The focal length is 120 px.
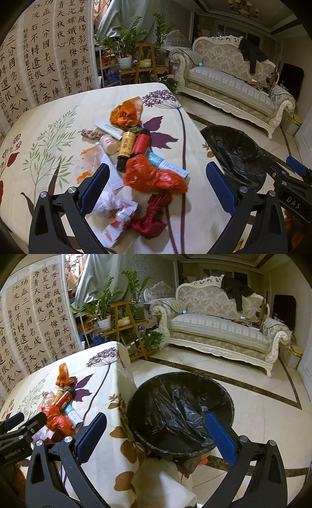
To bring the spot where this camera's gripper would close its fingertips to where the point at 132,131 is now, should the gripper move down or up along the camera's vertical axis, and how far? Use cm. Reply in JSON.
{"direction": "up", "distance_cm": 3.4}

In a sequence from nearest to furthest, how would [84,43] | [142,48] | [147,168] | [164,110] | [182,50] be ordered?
1. [147,168]
2. [164,110]
3. [84,43]
4. [142,48]
5. [182,50]

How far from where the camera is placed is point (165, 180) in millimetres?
135

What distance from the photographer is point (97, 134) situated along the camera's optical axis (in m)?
0.22

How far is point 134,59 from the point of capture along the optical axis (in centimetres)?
113.0

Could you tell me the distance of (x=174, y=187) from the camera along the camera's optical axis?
13.1 centimetres

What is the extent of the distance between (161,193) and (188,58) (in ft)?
5.24

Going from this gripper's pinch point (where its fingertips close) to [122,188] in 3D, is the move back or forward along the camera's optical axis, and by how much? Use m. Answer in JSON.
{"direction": "forward", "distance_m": 0.027}

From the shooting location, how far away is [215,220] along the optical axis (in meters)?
0.12

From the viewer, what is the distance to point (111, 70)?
1.22m

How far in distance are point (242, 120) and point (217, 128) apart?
54.74 inches

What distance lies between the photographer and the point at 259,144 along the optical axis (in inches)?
41.29

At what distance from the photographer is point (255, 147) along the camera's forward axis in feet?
1.06

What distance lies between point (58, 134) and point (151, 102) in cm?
27.2

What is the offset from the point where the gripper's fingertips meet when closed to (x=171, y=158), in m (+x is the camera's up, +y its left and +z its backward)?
(-0.011, -0.023, -0.068)

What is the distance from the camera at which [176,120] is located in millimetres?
274

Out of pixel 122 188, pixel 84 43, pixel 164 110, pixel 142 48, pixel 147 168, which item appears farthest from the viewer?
pixel 142 48

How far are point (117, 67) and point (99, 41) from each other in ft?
1.25

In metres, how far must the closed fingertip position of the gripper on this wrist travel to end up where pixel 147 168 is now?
0.01

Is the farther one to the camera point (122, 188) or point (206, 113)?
point (206, 113)

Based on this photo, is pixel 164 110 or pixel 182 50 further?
pixel 182 50

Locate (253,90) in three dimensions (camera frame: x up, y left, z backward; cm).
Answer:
(50.0, -116.7, -104.6)

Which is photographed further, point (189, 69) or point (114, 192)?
point (189, 69)

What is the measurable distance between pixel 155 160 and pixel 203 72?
148.7 cm

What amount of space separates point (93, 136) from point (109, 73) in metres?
1.31

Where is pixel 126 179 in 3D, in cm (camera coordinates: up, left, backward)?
(-5.7, 3.7, -13.2)

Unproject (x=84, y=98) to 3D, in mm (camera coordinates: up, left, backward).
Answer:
(114, 259, -357)
